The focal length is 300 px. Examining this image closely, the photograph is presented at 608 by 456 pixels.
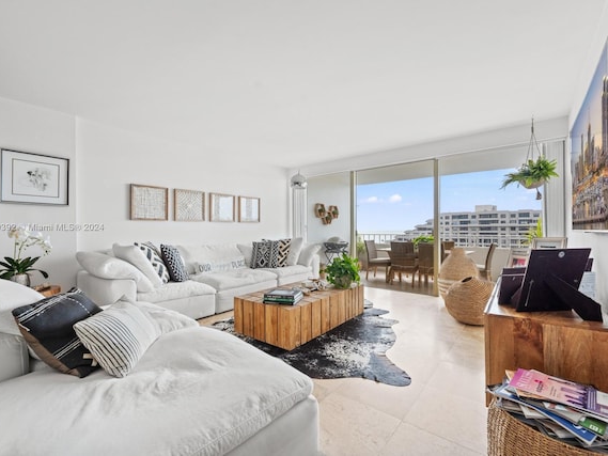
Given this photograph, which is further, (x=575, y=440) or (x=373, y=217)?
(x=373, y=217)

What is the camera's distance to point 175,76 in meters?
2.58

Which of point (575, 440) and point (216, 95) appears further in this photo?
point (216, 95)

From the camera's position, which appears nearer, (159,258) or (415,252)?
(159,258)

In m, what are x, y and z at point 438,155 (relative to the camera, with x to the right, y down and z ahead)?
(2.05, -1.10, 4.47)

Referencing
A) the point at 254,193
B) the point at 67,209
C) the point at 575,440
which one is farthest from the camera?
the point at 254,193

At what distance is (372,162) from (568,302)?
13.6ft

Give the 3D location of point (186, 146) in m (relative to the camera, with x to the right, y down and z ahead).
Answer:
(-1.80, -1.25, 4.59)

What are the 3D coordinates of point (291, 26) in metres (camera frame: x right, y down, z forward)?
(-0.08, -1.32, 1.94)

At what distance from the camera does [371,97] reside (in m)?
2.99

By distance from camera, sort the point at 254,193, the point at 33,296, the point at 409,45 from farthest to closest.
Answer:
the point at 254,193, the point at 409,45, the point at 33,296

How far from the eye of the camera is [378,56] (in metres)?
2.27

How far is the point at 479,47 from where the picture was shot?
2.16m

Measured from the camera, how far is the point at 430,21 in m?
1.90

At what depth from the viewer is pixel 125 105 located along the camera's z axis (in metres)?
3.17

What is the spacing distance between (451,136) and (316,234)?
362 centimetres

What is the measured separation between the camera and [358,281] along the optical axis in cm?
325

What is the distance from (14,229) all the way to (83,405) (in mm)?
2981

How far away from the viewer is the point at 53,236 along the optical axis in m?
3.34

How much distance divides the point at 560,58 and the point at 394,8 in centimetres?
156

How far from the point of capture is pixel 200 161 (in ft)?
15.7

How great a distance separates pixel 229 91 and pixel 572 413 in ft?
10.3

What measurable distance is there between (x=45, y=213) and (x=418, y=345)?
4098 millimetres
